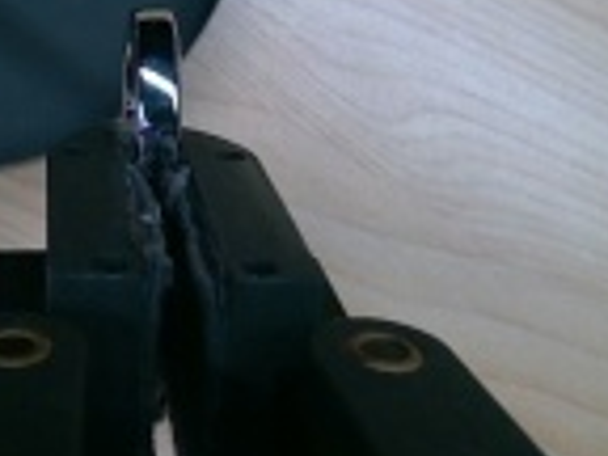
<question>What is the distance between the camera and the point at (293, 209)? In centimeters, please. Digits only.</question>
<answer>27.1</answer>
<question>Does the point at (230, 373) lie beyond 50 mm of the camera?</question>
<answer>yes</answer>
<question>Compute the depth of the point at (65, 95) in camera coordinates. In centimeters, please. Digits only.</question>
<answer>25.1</answer>
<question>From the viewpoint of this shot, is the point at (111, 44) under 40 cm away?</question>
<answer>yes</answer>
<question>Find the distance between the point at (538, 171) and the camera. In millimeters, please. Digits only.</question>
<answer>290</answer>
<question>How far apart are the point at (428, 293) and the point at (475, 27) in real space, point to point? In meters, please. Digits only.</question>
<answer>0.079</answer>
